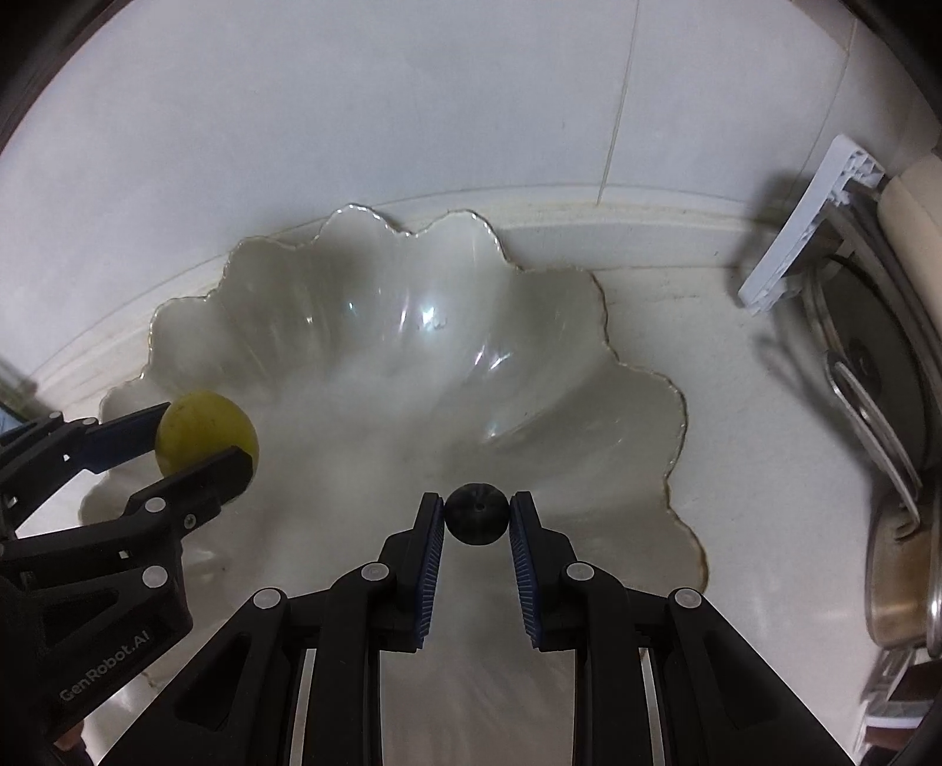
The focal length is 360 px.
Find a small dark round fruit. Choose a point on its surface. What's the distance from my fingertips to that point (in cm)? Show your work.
Where the fingertips would meet: at (479, 505), depth ≈ 12.9 cm
Small dark round fruit: at (476, 513), depth ≈ 11.4 cm
Forward = object depth - fingertip depth = 11.4 - 12.9 = -1.5 cm
Right of the fingertips ≈ -0.1 cm
Down from the fingertips ≈ -0.1 cm
Total distance = √(forward² + right² + down²) = √((-1.5)² + (-0.1)² + (-0.1)²) = 1.5 cm
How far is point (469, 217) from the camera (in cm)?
15.4
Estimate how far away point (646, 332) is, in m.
0.211
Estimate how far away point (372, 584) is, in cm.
7.2
